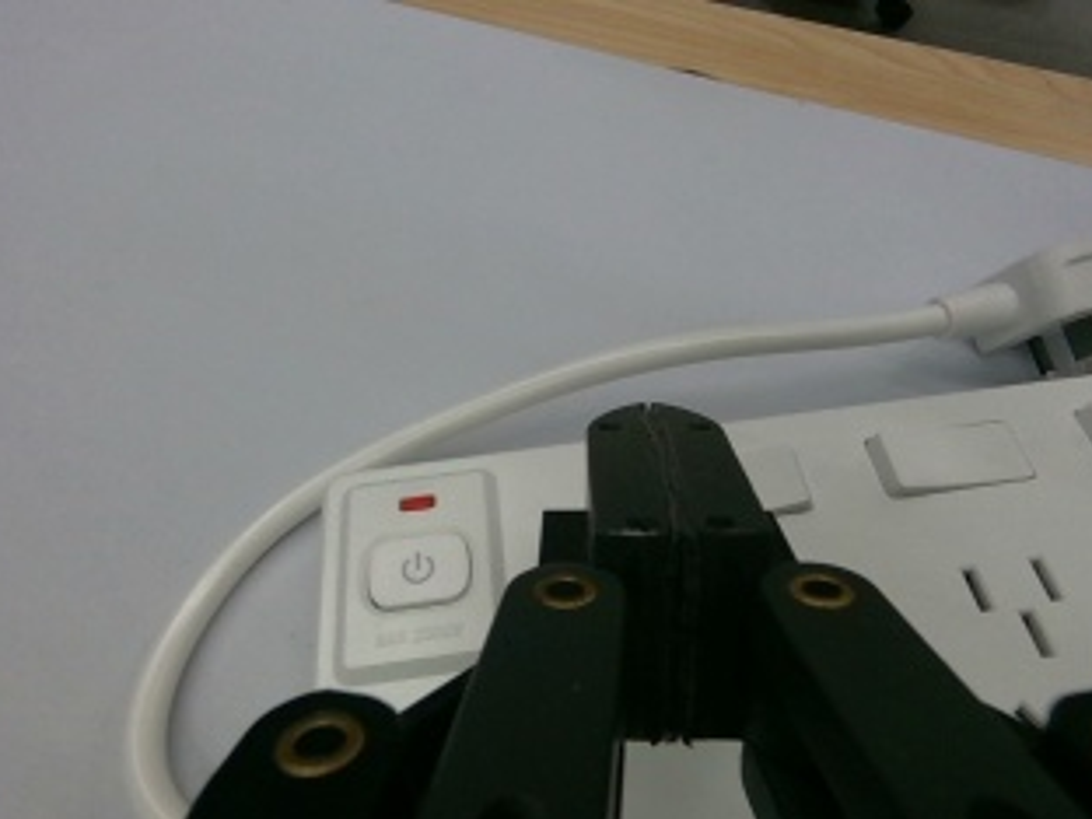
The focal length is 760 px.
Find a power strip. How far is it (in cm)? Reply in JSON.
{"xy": [1083, 523], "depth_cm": 13.7}
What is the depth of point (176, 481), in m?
0.180
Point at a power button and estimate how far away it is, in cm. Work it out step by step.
Location: (418, 565)
Edges: (370, 577), (471, 563)
Size in pixels = √((471 - 370)² + (577 - 563)²) = 102 px
Actual size ≈ 1.8 cm
Depth = focal length · actual size / size in pixels = 760 · 1.8 / 102 = 13.4 cm
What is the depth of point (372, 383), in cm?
19.6
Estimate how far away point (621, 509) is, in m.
0.082
